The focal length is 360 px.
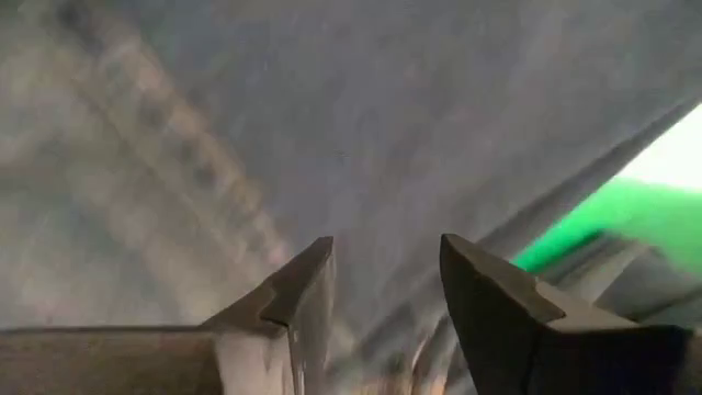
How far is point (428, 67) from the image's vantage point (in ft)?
0.58

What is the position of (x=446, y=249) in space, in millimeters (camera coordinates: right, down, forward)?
(27, 14, 98)

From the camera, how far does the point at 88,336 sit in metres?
0.04

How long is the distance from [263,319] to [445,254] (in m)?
0.06

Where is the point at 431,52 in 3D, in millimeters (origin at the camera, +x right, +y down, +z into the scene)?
(41, -72, 174)

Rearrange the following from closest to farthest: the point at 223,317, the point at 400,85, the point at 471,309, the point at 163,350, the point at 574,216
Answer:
1. the point at 163,350
2. the point at 223,317
3. the point at 471,309
4. the point at 400,85
5. the point at 574,216

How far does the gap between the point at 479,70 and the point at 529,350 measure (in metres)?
0.16

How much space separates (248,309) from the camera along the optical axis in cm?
6.2

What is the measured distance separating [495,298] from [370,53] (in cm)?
12.8

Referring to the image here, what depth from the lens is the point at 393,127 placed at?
180mm

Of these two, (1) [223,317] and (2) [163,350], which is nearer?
(2) [163,350]

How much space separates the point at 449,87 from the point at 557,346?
15.5cm

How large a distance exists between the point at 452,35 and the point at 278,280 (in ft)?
0.51

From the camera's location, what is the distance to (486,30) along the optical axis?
0.18m

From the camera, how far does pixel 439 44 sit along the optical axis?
17.4cm

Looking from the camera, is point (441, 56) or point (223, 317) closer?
point (223, 317)

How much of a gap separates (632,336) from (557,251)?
0.23 m

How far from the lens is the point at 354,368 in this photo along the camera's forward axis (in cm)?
19.2

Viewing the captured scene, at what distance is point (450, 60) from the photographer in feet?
0.59

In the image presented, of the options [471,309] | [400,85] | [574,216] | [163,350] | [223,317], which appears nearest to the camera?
[163,350]

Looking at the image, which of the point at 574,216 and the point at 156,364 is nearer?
the point at 156,364

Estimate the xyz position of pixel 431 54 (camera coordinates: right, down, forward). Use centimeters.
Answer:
(4.1, -7.1, 17.5)

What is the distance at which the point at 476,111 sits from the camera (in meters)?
0.20
